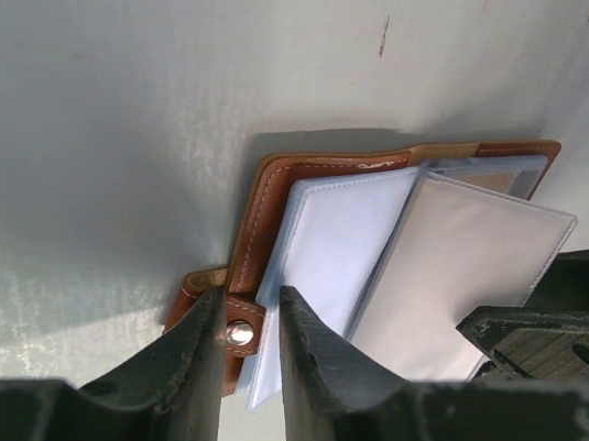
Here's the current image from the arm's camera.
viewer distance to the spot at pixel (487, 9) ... 6 inches
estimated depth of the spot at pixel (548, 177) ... 10 inches
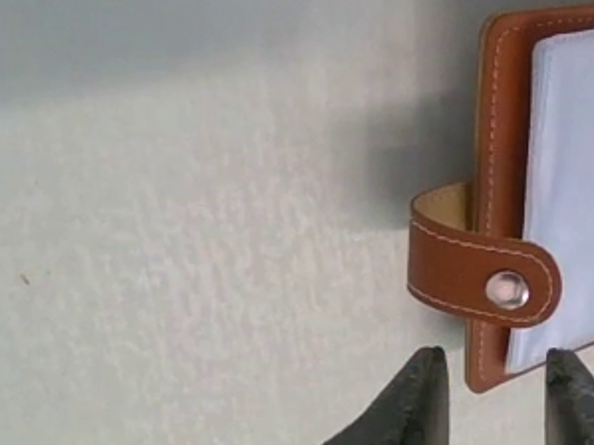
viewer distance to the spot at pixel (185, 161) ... 8 inches
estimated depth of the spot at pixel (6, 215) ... 8 inches
